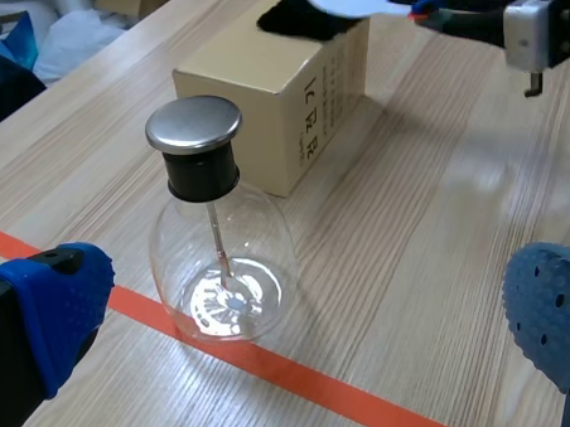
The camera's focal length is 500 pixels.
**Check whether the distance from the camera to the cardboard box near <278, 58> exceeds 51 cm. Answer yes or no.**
No.

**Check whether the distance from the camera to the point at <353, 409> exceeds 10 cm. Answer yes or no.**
Yes.

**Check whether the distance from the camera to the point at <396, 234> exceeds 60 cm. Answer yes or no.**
No.

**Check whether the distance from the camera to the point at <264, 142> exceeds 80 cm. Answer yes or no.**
No.

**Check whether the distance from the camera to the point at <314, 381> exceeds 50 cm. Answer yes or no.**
No.

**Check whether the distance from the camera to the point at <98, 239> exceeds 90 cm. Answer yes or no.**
No.

